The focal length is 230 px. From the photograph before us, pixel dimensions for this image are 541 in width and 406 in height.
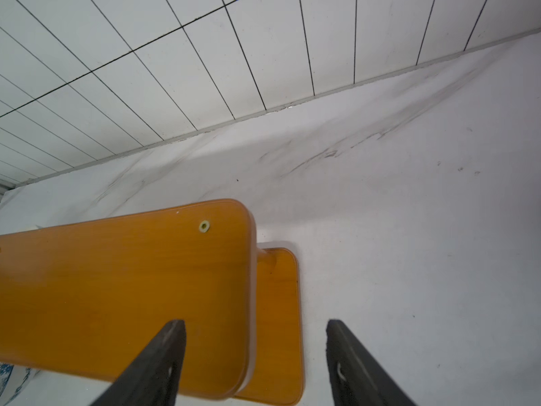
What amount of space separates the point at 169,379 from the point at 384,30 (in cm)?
37.0

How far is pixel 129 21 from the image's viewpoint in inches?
10.55

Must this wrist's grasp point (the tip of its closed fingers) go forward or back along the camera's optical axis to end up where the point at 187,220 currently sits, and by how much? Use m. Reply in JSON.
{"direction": "forward", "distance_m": 0.055}

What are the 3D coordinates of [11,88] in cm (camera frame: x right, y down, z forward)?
(-40.9, -16.8, 32.8)

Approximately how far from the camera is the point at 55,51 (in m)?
0.286

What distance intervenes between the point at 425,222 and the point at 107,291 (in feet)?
0.934

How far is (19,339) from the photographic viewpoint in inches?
6.24

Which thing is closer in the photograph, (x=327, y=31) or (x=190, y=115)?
(x=327, y=31)

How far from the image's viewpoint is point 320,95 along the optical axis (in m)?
0.357

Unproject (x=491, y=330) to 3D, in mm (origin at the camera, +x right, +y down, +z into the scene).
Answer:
(177, 96, 196)

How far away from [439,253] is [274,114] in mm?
269

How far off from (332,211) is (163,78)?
12.00 inches

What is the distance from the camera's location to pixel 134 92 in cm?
34.8

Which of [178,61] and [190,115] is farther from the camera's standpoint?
[190,115]

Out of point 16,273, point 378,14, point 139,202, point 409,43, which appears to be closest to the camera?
point 16,273

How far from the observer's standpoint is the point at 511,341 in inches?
7.52

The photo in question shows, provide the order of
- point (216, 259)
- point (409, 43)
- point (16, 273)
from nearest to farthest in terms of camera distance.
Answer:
point (216, 259) < point (16, 273) < point (409, 43)

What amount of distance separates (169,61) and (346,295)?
359 mm

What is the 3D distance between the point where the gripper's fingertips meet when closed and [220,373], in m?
0.036

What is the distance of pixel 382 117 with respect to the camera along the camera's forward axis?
0.299 m

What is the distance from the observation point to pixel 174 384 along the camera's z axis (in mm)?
84

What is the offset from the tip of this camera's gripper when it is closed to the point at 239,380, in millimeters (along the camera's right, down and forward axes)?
(-9, 28, 12)

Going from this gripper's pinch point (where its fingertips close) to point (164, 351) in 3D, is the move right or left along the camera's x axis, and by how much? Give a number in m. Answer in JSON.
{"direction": "left", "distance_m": 0.029}

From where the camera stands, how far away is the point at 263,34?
0.294 meters

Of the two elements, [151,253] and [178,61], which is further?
[178,61]

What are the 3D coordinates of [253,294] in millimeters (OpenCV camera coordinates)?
(-10, 46, 122)

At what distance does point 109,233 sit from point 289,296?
17.7cm
